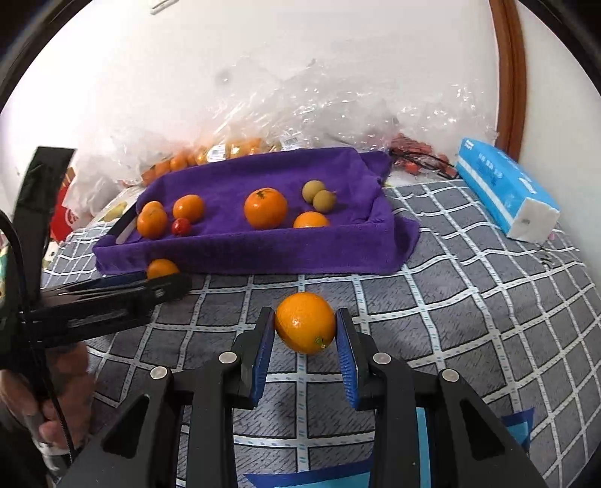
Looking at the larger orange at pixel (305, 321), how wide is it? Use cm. 2.9 cm
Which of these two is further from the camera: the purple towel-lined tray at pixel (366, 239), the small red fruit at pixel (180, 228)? the small red fruit
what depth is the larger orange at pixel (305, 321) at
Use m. 0.105 m
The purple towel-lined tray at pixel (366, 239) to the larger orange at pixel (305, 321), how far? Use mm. 87 mm
